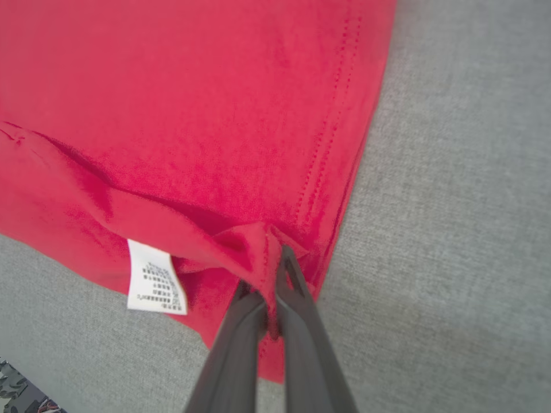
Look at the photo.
Operator: How far away does pixel column 364, row 343 sit from the point where this was shot in inches?
Robot: 4.0 in.
Operator: I'm trying to figure out if pixel column 68, row 131 or pixel column 440, row 152 is closer to the camera. Which?
Robot: Pixel column 440, row 152.
Operator: how far is it pixel column 440, row 152 to pixel column 523, row 14
Report lengths in inches.
Robot: 2.3 in.
Operator: Distance of pixel column 523, row 14 from the lens in inches?
Robot: 4.0 in.
Operator: Identify the one closer to the camera: pixel column 248, row 311 or pixel column 45, row 306.
Robot: Pixel column 248, row 311.
Operator: Any idea how far pixel column 45, row 306 is from pixel column 68, row 131 in inches?
Robot: 4.2 in.
Operator: From where this photo was taken, how far away is pixel column 479, row 154 in inches?
Robot: 3.9 in.
